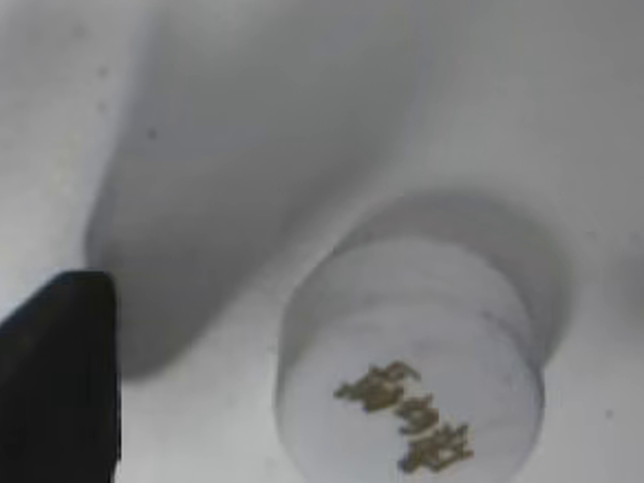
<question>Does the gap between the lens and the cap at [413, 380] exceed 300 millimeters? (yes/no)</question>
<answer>No</answer>
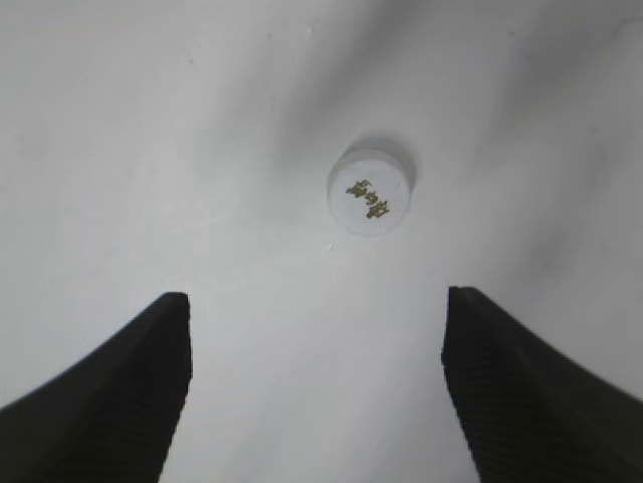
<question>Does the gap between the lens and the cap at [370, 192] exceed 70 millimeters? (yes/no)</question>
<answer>Yes</answer>
